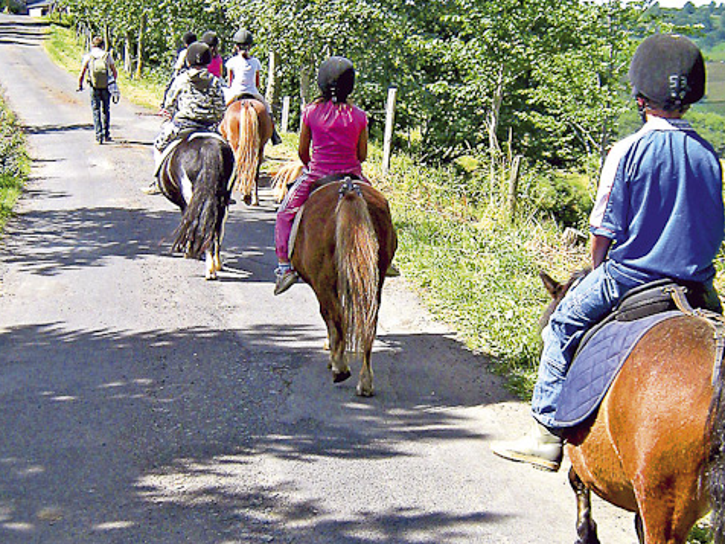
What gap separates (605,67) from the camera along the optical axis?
17223 mm

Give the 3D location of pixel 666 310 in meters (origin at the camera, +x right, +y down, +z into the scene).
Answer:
(1.35, 0.17, 3.72)

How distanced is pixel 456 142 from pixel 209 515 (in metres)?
20.6

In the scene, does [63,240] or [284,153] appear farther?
[284,153]

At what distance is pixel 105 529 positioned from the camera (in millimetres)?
4579

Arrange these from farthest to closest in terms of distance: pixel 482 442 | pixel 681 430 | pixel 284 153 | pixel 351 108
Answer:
pixel 284 153, pixel 351 108, pixel 482 442, pixel 681 430

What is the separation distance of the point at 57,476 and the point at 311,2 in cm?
1561

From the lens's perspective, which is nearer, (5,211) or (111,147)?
(5,211)

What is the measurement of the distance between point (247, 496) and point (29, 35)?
66.3 metres

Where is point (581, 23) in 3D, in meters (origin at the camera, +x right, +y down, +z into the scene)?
(4.56, -5.18, 17.56)

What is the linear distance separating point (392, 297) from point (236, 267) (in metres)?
2.20

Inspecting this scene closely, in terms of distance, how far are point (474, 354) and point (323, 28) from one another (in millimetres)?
12734

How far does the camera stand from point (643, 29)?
17.4 meters

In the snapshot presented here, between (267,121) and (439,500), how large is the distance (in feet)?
31.2

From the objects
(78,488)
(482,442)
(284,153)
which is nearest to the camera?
(78,488)

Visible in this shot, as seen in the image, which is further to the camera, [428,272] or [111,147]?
[111,147]

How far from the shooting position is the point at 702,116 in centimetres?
2953

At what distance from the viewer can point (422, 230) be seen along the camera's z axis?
11.9 m

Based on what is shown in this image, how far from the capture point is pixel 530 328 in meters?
7.93

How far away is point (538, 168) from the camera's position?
939 inches

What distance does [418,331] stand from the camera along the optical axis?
8.44 metres

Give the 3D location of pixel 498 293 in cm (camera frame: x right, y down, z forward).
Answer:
(146, 23, 901)

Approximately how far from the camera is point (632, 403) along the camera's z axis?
3474 millimetres
